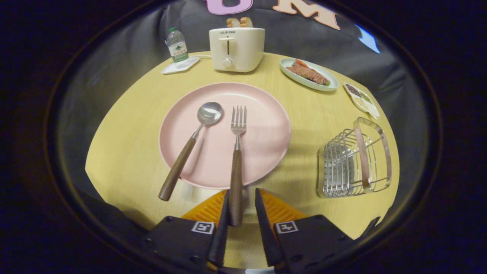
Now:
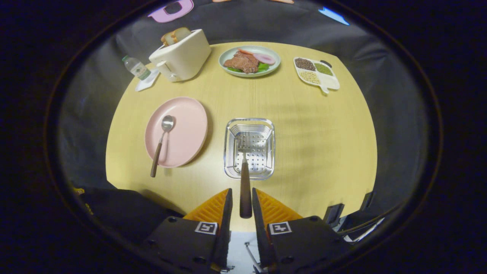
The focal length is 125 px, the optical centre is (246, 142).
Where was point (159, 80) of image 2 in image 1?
[197, 67]
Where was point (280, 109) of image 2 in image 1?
[349, 127]
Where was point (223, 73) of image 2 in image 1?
[284, 78]
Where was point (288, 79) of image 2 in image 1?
[344, 99]
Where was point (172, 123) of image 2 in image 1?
[219, 115]
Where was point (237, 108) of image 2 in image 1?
[312, 116]
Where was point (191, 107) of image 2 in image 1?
[253, 98]
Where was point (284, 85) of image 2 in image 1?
[344, 104]
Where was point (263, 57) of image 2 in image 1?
[321, 74]
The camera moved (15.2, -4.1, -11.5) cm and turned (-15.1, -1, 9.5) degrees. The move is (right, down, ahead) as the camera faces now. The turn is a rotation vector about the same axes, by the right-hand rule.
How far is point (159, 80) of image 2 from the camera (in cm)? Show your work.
Match in image 1: (197, 67)
Lens distortion: too large to triangulate
Estimated depth ≈ 37.5 cm
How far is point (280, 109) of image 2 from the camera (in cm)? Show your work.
Match in image 1: (349, 127)
Lens distortion: too large to triangulate
Estimated depth ≈ 31.6 cm
